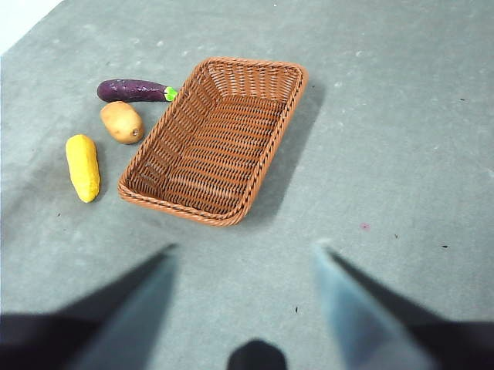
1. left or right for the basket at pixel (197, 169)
Should be left.
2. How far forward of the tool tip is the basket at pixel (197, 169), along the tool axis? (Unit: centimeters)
Around 38.7cm to go.
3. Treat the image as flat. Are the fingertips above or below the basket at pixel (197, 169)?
In the image, the fingertips are below the basket at pixel (197, 169).
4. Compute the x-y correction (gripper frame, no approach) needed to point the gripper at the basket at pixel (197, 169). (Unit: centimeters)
The gripper should go 8.3cm left and 9.8cm down.
